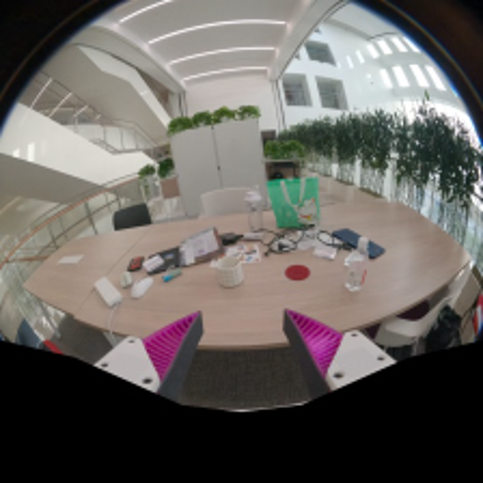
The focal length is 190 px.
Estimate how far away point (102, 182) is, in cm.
335.2
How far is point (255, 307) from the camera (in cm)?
52.1
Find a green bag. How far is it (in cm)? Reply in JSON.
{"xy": [294, 201], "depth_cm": 88.3}
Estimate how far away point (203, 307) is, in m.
0.54
